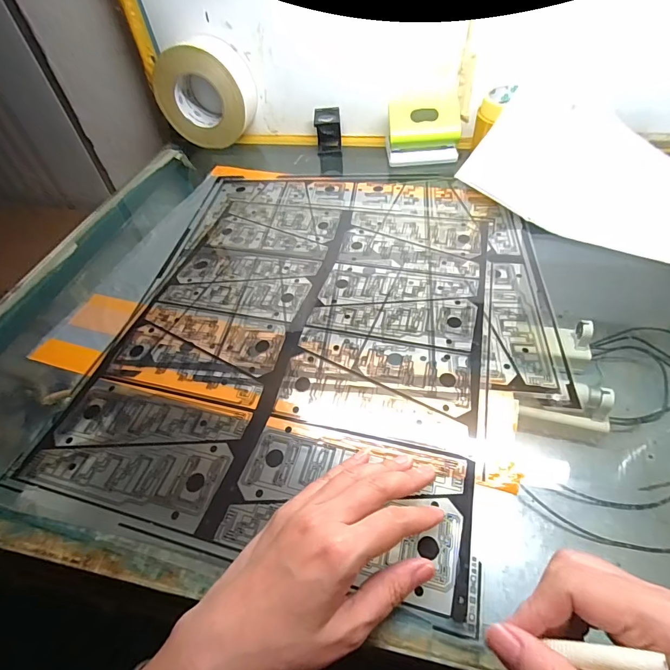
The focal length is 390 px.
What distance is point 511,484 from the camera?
26.4 cm

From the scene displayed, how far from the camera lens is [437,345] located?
34.8cm

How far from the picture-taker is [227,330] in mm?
378

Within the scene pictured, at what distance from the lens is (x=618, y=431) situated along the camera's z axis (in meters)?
0.467

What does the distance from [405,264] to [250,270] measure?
171 millimetres

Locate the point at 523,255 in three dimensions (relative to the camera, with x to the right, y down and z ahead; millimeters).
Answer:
(203, -86, 419)

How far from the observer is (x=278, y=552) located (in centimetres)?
21.4

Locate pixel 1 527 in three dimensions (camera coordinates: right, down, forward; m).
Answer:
(-0.238, 0.137, 0.277)

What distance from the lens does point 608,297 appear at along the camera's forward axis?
56.4cm

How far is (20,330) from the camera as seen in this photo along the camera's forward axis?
442 mm

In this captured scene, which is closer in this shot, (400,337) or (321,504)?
(321,504)

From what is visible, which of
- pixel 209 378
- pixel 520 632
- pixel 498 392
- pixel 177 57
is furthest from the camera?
pixel 177 57

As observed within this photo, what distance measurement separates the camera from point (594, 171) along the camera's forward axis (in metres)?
0.478

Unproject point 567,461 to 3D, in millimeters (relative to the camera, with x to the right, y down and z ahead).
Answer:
(268, 146, 448)

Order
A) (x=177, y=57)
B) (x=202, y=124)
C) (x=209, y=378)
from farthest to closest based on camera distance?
(x=202, y=124)
(x=177, y=57)
(x=209, y=378)

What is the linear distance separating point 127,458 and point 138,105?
0.738 m

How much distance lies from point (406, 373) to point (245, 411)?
13.7 cm

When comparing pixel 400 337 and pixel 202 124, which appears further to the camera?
pixel 202 124

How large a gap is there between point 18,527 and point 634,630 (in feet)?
1.212

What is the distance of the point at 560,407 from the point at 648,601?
0.149m

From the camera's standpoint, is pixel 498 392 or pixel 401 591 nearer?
pixel 401 591

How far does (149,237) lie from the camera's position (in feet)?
1.618

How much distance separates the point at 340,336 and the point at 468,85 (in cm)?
45.0
